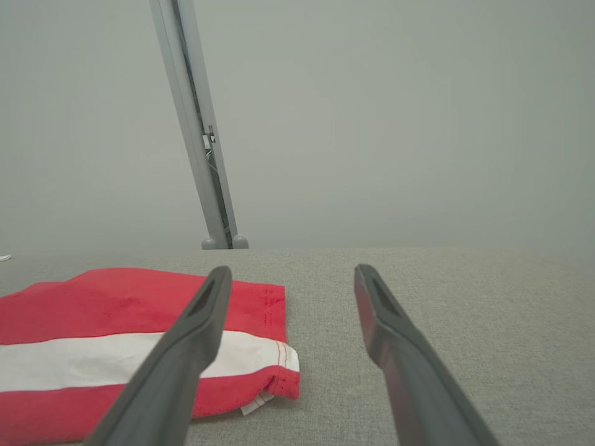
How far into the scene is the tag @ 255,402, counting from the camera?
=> 20.5 cm.
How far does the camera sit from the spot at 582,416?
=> 18.6 cm.
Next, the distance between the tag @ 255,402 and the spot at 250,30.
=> 57.4 cm.
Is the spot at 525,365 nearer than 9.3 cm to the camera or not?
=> Nope.
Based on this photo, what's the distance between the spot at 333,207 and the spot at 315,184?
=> 6.4 cm.
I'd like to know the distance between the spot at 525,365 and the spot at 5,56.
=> 93.8 cm.
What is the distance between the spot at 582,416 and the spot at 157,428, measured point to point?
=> 25.7 cm.
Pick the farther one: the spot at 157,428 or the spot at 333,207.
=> The spot at 333,207.
